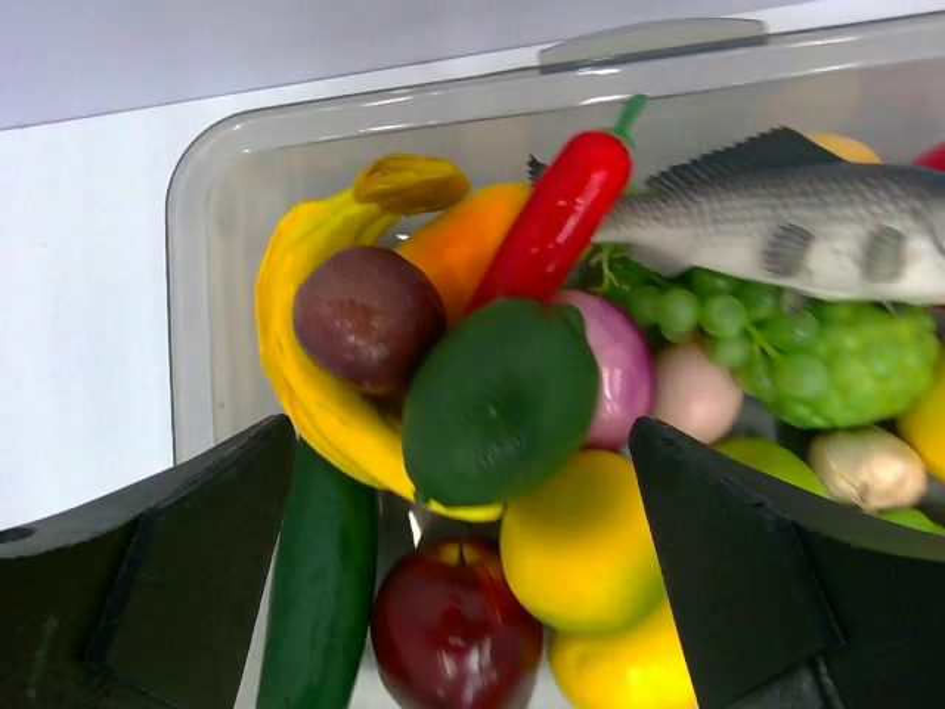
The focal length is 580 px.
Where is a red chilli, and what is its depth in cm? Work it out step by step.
Position in the image: (554, 222)
Edges: (534, 189), (596, 230)
Span in the image = √((596 - 534)² + (230 - 189)²) = 74 px
True span ≈ 3.0 cm
Depth = focal length · true span / span in the image = 580 · 3.0 / 74 = 23.5 cm
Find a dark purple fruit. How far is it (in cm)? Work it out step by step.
Position in the image: (366, 318)
Edges: (330, 372), (404, 259)
Span in the image = √((404 - 330)² + (372 - 259)²) = 135 px
True span ≈ 5.2 cm
Depth = focal length · true span / span in the image = 580 · 5.2 / 135 = 22.3 cm
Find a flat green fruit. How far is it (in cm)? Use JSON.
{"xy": [499, 399], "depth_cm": 19.4}
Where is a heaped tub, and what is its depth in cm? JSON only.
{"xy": [222, 222], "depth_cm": 26.1}
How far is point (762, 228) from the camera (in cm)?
22.1
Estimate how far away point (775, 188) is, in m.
0.225
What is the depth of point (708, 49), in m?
0.228
